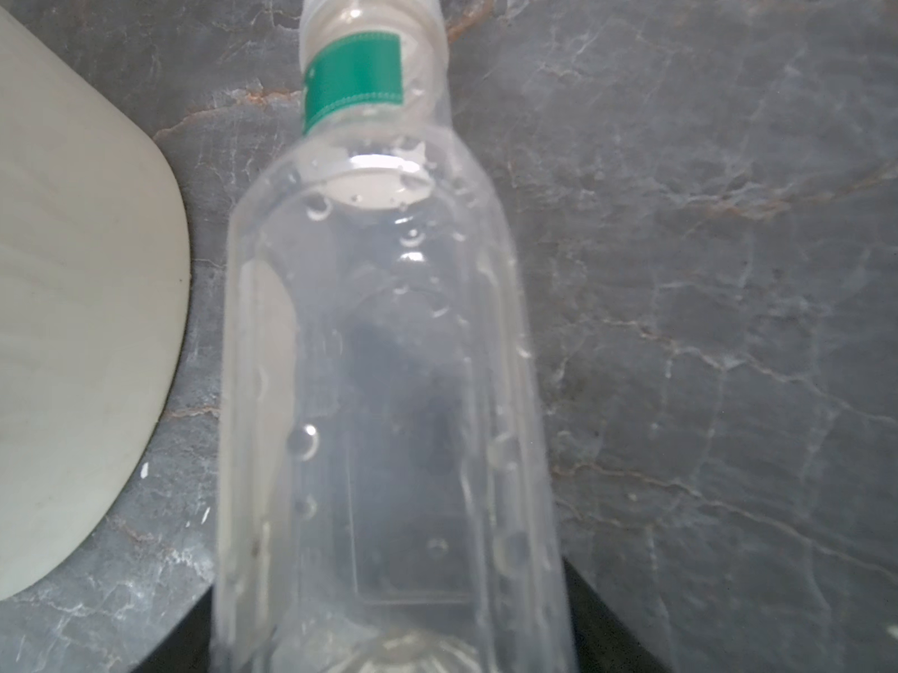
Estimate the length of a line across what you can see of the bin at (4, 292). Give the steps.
Actual size ≈ 17.9 cm
Opposite edges: (39, 40), (39, 579)
Size in pixels = 579 − 40 = 539 px
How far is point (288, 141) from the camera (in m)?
0.153
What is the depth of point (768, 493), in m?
0.087
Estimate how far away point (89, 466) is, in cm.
12.6
